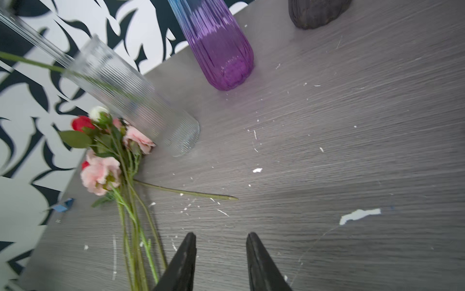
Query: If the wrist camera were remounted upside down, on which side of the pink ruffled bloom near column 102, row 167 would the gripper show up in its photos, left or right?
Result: left
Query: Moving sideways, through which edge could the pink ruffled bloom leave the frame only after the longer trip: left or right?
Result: right
